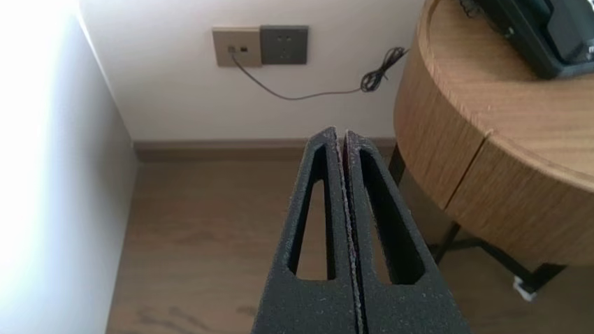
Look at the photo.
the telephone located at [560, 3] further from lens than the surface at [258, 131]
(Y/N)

N

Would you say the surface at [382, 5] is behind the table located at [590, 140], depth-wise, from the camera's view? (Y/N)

Y

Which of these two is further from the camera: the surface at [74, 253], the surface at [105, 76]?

the surface at [105, 76]

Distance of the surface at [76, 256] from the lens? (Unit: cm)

75.1 cm

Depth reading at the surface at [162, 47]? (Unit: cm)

82.0 cm

